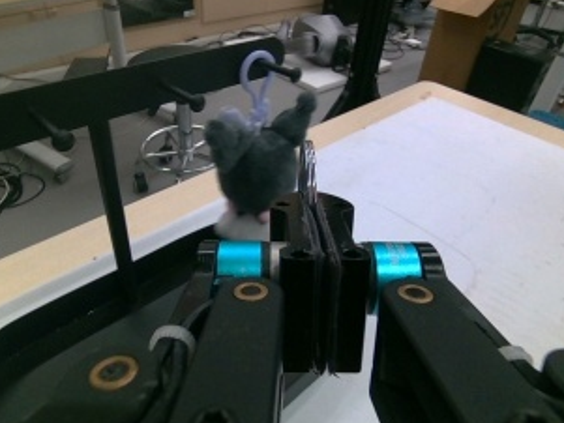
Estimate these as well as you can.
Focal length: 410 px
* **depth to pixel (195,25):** 273.3 centimeters
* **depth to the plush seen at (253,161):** 27.7 centimeters
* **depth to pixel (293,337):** 8.2 centimeters
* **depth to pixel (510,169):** 53.5 centimeters
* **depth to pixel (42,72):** 220.0 centimeters
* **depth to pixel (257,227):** 30.4 centimeters
